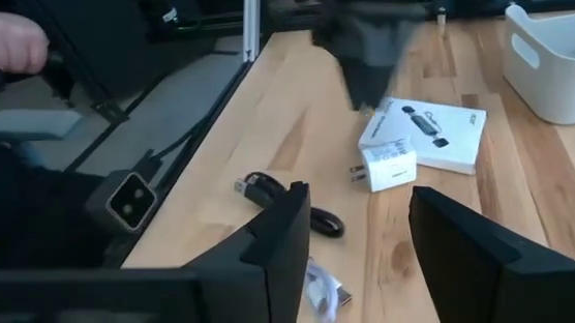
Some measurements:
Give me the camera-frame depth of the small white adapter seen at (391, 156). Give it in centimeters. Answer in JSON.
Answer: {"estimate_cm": 30.1}
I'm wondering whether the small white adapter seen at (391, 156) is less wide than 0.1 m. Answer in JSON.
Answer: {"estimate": true}
